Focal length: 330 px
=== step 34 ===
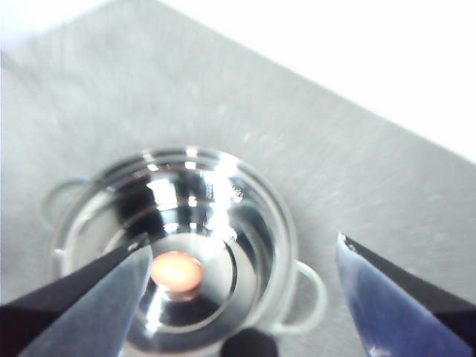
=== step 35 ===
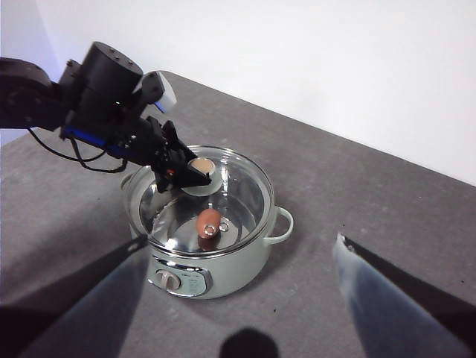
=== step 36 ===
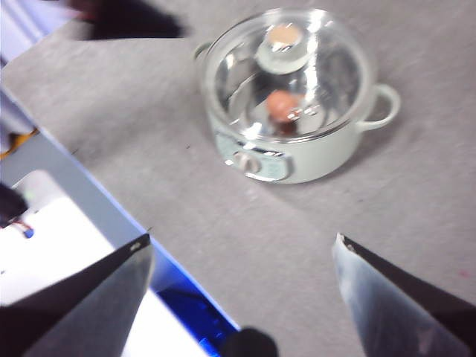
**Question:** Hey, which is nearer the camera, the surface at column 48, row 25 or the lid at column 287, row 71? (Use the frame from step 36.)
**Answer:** The lid at column 287, row 71.

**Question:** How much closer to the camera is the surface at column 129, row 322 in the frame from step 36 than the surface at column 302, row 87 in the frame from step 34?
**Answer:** 22.2 in.

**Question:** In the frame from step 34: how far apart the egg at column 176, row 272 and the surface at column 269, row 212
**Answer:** 5.1 in.

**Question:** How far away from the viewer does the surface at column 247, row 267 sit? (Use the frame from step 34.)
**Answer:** 16.5 in.

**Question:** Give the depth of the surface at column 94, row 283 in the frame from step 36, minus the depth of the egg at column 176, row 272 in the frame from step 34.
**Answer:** -11.8 in.

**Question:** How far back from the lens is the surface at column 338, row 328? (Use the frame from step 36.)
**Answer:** 17.1 in.

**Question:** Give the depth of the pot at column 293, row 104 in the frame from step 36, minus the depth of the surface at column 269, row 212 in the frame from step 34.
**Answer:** 3.4 in.

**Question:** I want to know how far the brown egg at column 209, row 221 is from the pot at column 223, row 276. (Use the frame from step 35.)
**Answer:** 3.9 in.

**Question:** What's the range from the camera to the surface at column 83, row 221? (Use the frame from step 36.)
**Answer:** 21.5 in.

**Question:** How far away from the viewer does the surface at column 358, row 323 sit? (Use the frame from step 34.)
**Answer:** 3.9 in.

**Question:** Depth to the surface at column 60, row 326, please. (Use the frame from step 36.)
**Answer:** 2.9 in.

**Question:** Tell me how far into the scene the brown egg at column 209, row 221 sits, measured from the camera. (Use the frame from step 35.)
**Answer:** 22.3 in.

